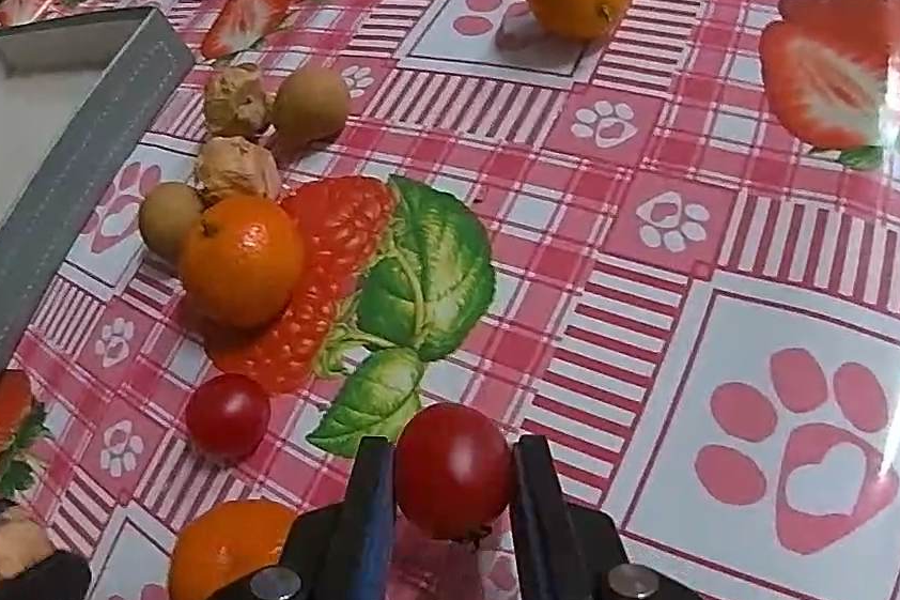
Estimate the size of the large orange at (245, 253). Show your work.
Physical size ≈ 3.6 cm
Endpoints: (214, 320), (270, 200)
Size in the image = √((270 − 214)² + (320 − 200)²) = 132 px
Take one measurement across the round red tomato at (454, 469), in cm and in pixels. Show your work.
Physical size ≈ 2.4 cm
Endpoints: (454, 404), (454, 539)
Size in the image = 539 − 404 = 135 px
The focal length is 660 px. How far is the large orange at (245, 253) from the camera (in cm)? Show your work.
Distance = focal length × physical size ÷ size in the image = 660 × 3.6 ÷ 132 = 18.0 cm
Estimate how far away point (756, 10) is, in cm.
18.8
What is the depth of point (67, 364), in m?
0.210
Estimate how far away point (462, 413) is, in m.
0.113
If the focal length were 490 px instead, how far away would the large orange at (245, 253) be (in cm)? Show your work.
Distance = focal length × physical size ÷ size in the image = 490 × 3.6 ÷ 132 = 13.4 cm
